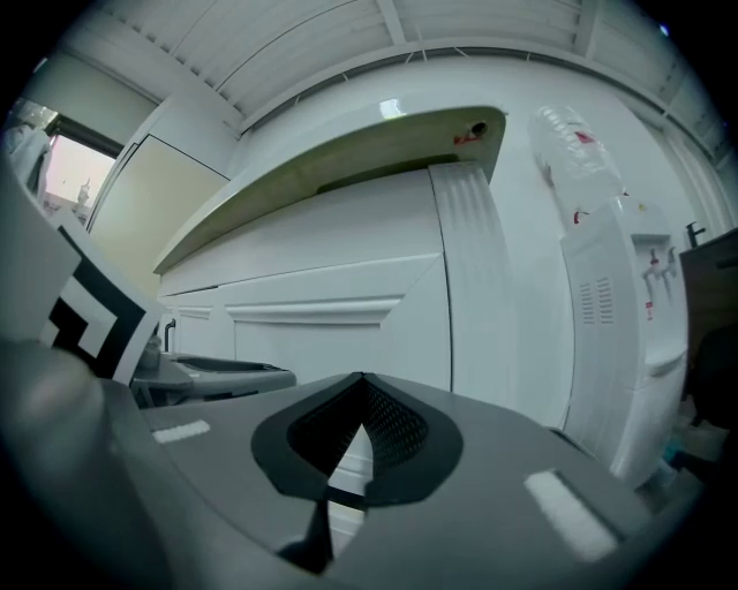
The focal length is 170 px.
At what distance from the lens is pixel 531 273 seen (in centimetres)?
45.6

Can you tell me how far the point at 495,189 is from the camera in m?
0.516

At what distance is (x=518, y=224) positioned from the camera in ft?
1.574

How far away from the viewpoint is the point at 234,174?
1.275m

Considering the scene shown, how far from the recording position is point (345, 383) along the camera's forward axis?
9.5cm

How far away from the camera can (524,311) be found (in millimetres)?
456

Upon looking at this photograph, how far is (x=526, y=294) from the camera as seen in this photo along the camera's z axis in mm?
458
